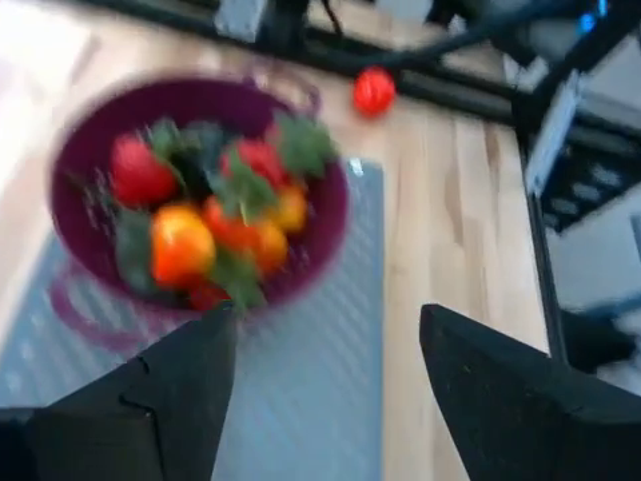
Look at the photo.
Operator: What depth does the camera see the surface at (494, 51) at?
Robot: 72.9 centimetres
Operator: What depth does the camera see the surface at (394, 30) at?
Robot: 69.1 centimetres
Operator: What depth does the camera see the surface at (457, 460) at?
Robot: 40.2 centimetres
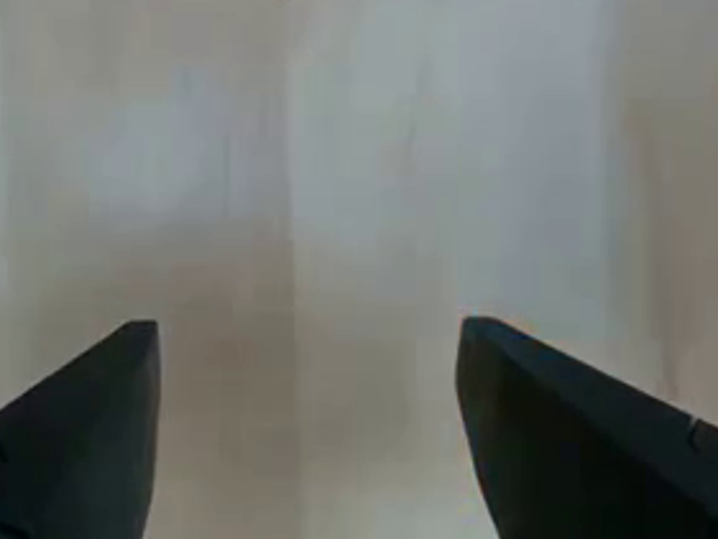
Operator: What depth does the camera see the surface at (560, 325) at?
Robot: 12.4 centimetres
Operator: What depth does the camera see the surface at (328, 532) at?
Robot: 12.9 centimetres
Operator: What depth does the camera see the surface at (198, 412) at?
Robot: 12.8 centimetres
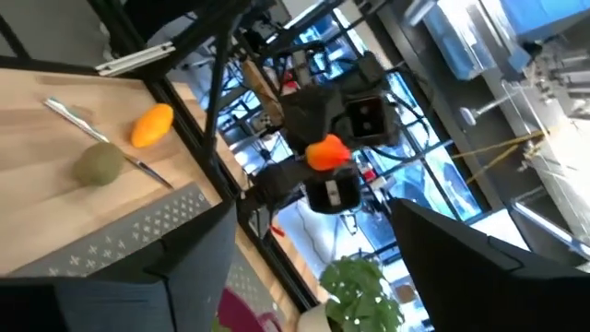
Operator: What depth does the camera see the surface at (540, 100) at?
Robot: 327.7 centimetres
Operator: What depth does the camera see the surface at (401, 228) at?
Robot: 10.0 centimetres
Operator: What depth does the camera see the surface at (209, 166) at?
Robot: 67.1 centimetres
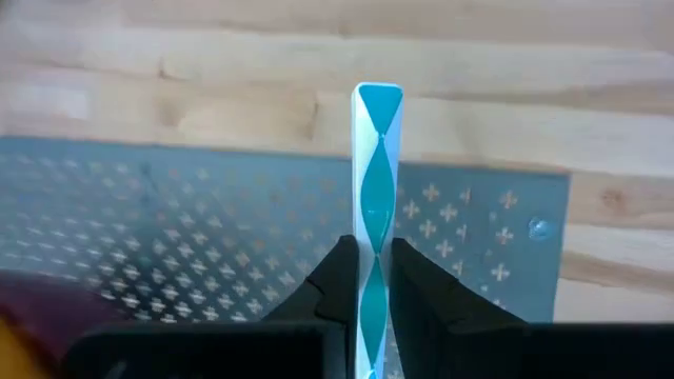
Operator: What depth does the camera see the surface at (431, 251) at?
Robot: 29.2 centimetres
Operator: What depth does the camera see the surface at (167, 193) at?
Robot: 34.4 centimetres
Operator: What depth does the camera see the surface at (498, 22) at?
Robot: 27.3 centimetres
